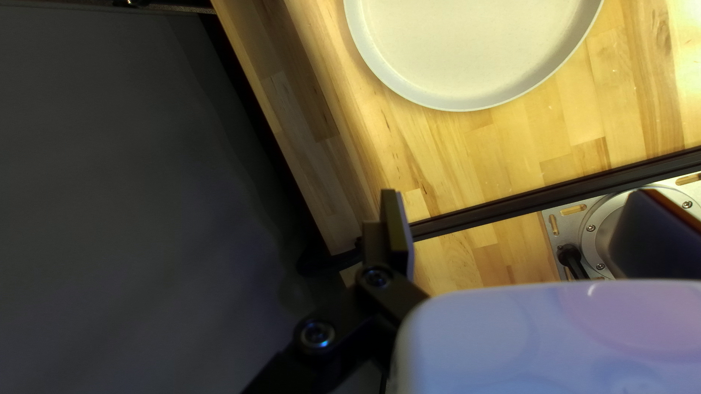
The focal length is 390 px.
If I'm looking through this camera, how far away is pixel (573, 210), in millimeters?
Around 463 millimeters.
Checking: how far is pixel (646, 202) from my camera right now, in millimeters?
Around 133 millimeters.
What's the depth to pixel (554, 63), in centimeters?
Around 40.2 centimeters.
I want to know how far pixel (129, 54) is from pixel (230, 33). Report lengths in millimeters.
Around 121 millimeters.
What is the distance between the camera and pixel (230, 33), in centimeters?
Around 46.5 centimeters.
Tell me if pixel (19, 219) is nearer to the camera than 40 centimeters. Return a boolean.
True
